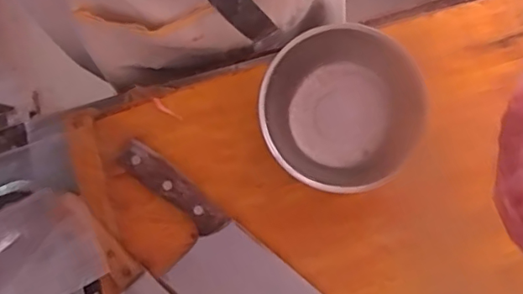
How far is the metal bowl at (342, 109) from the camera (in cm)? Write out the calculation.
Edges: (342, 23), (342, 194)
Physical span ~ 17.9 cm
Span in pixels = 194 - 23 = 171 px
Focal length ~ 520 px
Depth = focal length * physical span / span in pixels = 520 * 17.9 / 171 = 54.4 cm
